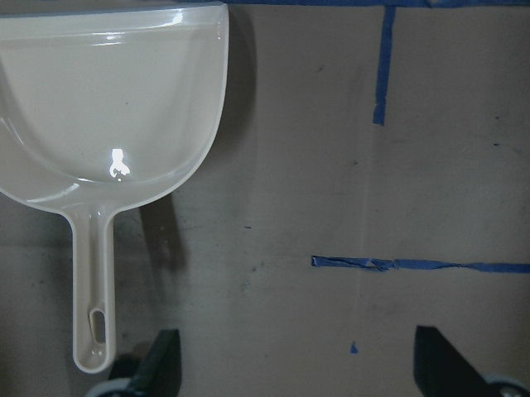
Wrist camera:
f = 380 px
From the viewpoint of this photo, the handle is 304 mm away.
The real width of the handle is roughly 31 mm.
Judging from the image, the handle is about 127 mm long.
